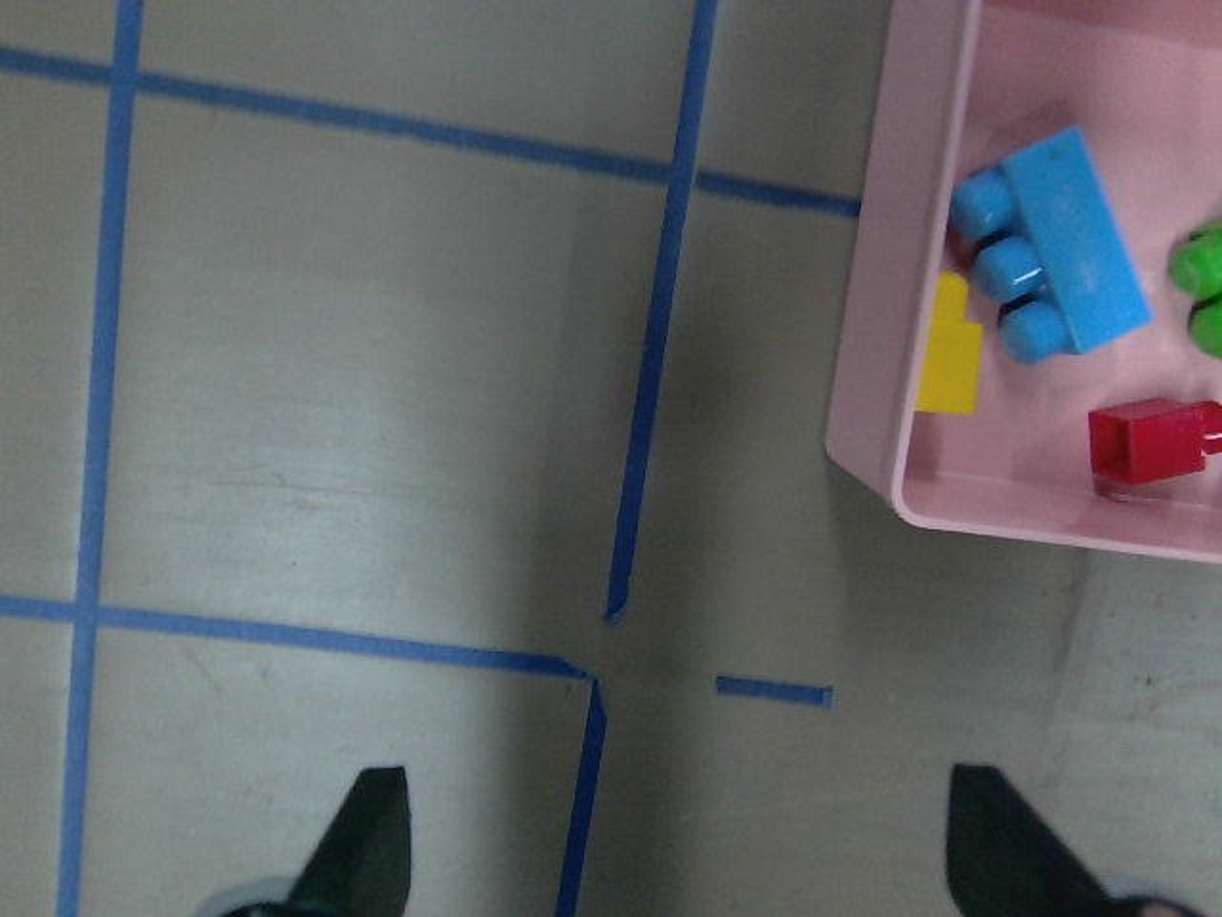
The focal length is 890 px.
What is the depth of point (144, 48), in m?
0.371
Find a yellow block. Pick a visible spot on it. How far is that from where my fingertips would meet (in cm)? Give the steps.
Where the fingertips would meet: pixel (684, 779), depth ≈ 16.0 cm
Yellow block: pixel (957, 339), depth ≈ 35.7 cm
Ahead = object depth - fingertip depth = 35.7 - 16.0 = 19.7 cm
Right of the fingertips ≈ 12.5 cm
Down from the fingertips ≈ -10.7 cm
Total distance = sqrt(ahead^2 + right^2 + down^2) = sqrt(19.7^2 + 12.5^2 + (-10.7)^2) = 25.7 cm
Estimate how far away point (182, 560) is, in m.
0.405
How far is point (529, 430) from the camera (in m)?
0.411
